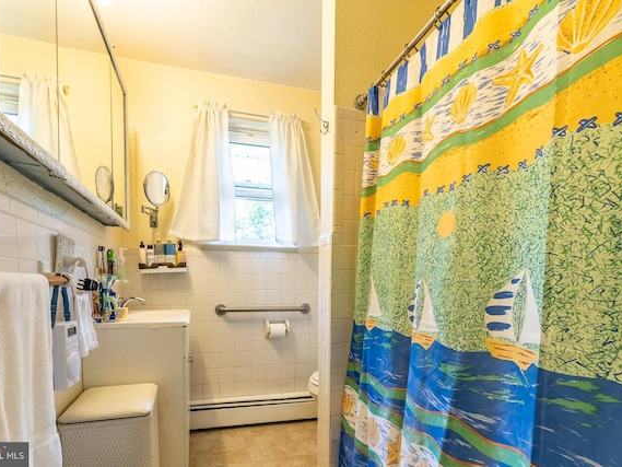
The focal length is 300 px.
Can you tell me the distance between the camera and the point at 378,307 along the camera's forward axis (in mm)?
1127

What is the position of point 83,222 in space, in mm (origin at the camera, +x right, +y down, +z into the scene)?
(-1076, -52, 1371)

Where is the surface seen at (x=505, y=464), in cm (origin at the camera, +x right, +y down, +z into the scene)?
(42, 50, 66)

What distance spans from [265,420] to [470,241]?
2.09 m

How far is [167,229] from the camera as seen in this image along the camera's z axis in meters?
2.17

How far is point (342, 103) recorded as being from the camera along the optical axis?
4.39 ft

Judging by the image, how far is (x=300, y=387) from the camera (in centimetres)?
233

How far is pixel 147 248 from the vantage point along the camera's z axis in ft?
6.64

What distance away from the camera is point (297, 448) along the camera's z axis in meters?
1.87

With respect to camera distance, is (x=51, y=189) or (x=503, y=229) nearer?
(x=503, y=229)

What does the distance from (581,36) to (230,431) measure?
2526 millimetres

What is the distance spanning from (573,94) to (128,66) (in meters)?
2.58

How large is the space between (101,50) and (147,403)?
1.75 meters

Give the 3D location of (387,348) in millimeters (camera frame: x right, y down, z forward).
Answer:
(269, 405, 1056)

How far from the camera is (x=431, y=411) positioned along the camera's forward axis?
82 cm

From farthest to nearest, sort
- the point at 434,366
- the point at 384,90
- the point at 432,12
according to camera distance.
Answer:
the point at 432,12
the point at 384,90
the point at 434,366

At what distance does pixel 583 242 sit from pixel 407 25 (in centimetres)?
135

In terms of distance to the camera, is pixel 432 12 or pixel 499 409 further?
pixel 432 12

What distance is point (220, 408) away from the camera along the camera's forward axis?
2.09 m

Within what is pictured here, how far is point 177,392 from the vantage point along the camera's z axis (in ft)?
4.59

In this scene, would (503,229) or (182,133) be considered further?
(182,133)

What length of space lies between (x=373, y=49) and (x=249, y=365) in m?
2.17

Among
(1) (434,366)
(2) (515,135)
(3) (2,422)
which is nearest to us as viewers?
(3) (2,422)
